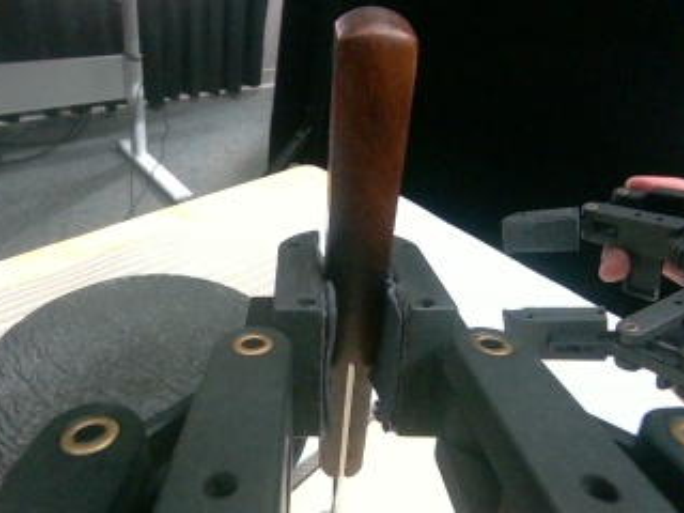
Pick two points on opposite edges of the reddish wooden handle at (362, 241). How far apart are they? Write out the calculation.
Real span ~ 1.2 cm
Endpoints: (328, 240), (392, 243)
Apparent span = sqrt((392 - 328)**2 + (243 - 240)**2) = 64 px
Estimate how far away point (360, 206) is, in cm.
7.9
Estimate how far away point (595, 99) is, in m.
0.769
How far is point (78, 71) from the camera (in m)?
1.515
